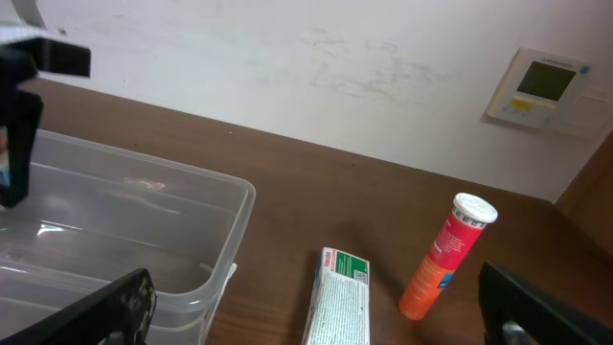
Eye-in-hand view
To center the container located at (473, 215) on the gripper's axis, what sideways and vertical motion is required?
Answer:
0.132 meters to the right, 0.060 meters down
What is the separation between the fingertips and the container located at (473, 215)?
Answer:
0.198 meters
